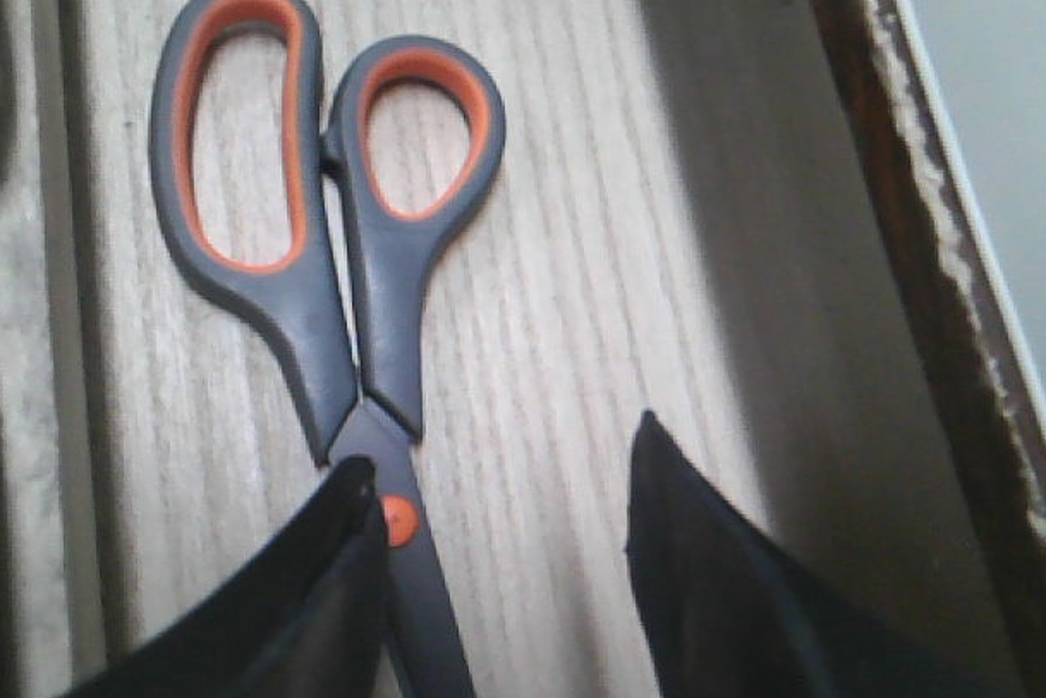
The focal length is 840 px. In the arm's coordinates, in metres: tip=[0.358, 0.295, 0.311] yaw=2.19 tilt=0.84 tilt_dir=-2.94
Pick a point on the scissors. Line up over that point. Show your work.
Scissors: at (354, 410)
Going straight down, the gripper lands at: (395, 551)
Error right in the picture ≈ -0.010 m
Error up in the picture ≈ 0.027 m
Picture right, in the arm's axes = (cos(yaw), sin(yaw)) = (cos(2.19), sin(2.19)) = (-0.580, 0.814)
Picture up, in the arm's axes = (-sin(yaw), cos(yaw)) = (-0.814, -0.580)
Move = error right × picture right + error up × picture up = -0.010 × (-0.580, 0.814) + 0.027 × (-0.814, -0.580) = (-0.016, -0.024) m
Target = tip + move = (0.358, 0.295) + (-0.016, -0.024) = (0.342, 0.271) m
Length of the move = √((-0.016)² + (-0.024)²) = 0.029 m
Lined up before moving (within 0.02 m)? 0.029 ≥ 0.02, so no
